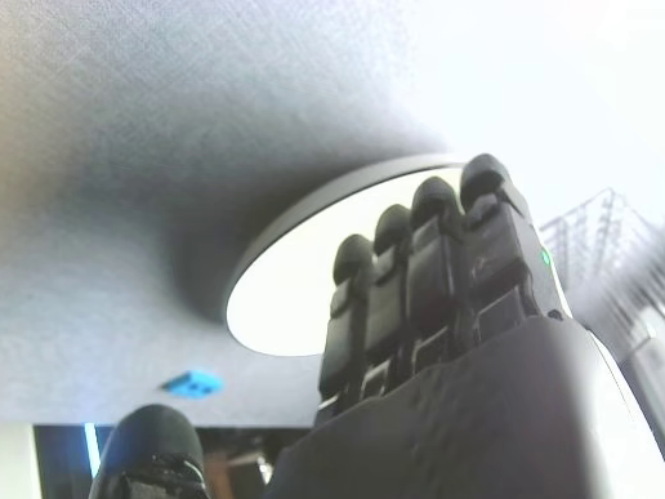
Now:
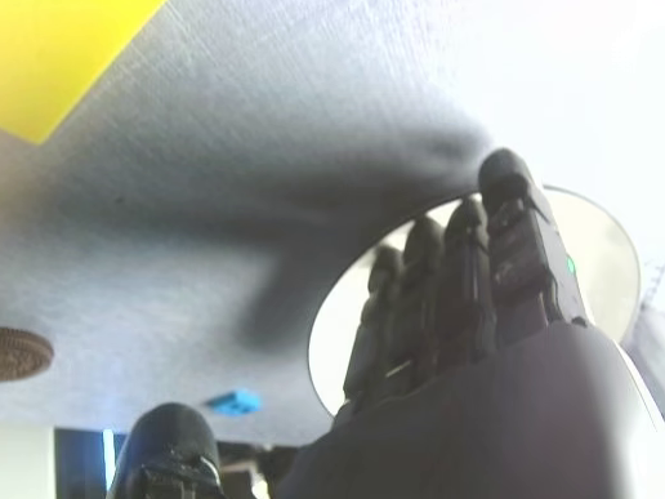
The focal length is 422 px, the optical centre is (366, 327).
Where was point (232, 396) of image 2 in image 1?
[188, 376]
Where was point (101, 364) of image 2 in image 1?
[32, 351]
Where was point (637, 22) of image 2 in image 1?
out of view
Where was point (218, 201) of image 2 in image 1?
[89, 162]
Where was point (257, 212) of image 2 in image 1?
[137, 171]
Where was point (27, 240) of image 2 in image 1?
out of view
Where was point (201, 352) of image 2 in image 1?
[137, 331]
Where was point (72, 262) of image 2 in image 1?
out of view
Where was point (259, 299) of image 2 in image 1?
[178, 269]
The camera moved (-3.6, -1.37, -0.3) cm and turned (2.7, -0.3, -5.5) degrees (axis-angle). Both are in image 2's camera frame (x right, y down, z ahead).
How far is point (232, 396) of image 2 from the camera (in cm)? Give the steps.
Same point in image 1: (188, 376)
Lens distortion: small
Without the rotation = (188, 376) rotated by (-2.7, 0.3, 5.5) degrees = (185, 379)
Shift in x = 185 - 232 = -47 px
Pixels from centre = 185 - 366 = -181 px
Depth = (focal length * move right - pixels from centre * move ahead) / shift = (422 * (-3.6) - (-181) * (-0.3)) / (-47) = (-1519.2 - 54.3) / (-47) = -1573.5 / (-47) = 33.5 cm
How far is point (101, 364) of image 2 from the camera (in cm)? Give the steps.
Same point in image 1: (32, 351)
Lens distortion: small
Without the rotation = (32, 351) rotated by (-2.7, 0.3, 5.5) degrees = (33, 339)
Shift in x = 33 - 101 = -68 px
Pixels from centre = 33 - 366 = -333 px
Depth = (focal length * move right - pixels from centre * move ahead) / shift = (422 * (-3.6) - (-333) * (-0.3)) / (-68) = (-1519.2 - 99.9) / (-68) = -1619.1 / (-68) = 23.8 cm
